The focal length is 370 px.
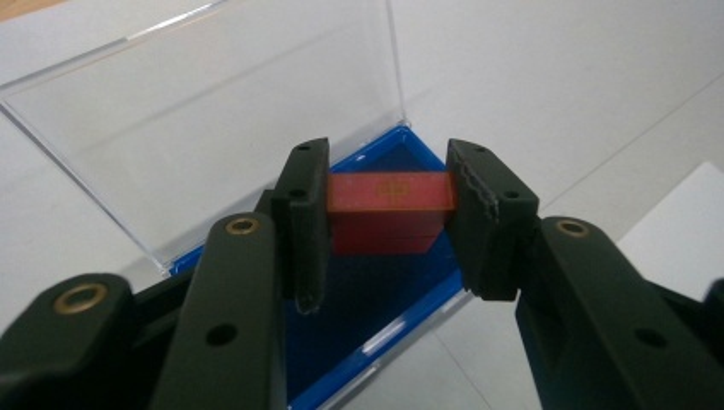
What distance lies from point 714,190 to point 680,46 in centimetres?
11.6

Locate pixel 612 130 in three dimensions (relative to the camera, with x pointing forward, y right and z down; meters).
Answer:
(0.218, 0.148, -0.044)

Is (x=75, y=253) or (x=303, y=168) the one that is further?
(x=75, y=253)

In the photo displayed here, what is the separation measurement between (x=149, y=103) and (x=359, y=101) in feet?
0.408

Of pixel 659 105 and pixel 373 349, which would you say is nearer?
pixel 373 349

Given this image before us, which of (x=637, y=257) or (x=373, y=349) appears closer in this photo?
(x=373, y=349)

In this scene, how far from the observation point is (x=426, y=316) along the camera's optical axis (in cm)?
15.2

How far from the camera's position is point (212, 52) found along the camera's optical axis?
239 millimetres

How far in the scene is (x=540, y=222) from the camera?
0.079m

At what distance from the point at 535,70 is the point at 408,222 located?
0.620 feet

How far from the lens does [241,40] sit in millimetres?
244

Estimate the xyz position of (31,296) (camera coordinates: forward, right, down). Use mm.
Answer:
(166, -149, 41)

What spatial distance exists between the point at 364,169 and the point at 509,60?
13.6 centimetres

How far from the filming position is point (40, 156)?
0.655 feet

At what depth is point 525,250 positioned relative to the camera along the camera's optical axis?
3.27 inches

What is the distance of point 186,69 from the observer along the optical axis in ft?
0.759

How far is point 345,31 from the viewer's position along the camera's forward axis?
0.251 metres

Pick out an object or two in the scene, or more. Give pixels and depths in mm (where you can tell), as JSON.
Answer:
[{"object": "box", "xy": [376, 327], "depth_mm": 151}, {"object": "clear lid", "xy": [212, 111]}, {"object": "red block", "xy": [390, 204], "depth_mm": 102}]
